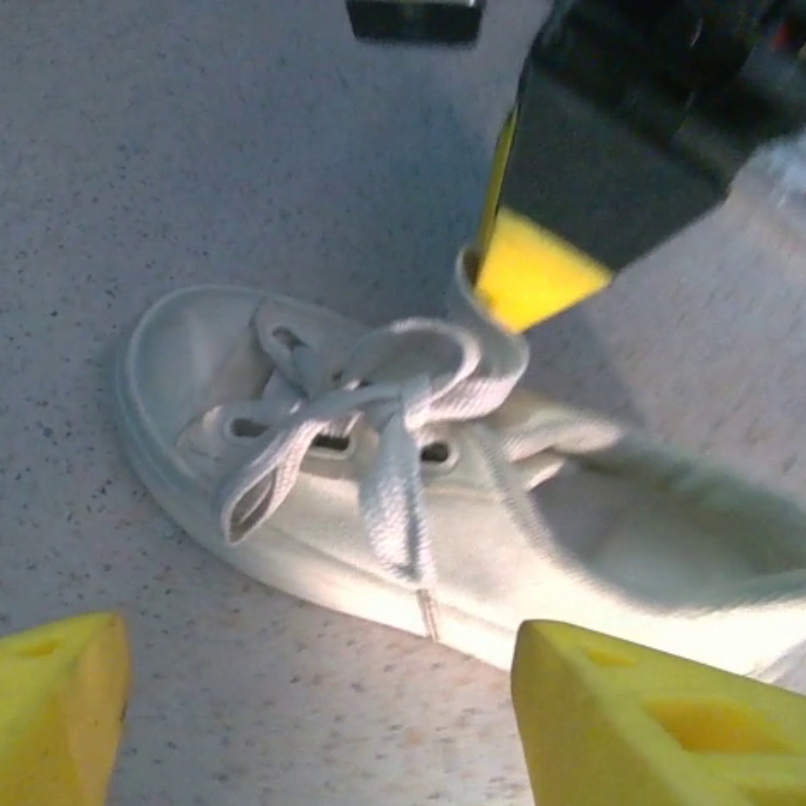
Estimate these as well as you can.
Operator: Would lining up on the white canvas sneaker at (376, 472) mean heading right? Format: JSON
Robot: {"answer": true}
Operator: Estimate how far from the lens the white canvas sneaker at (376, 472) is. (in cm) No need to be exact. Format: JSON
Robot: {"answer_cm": 17}
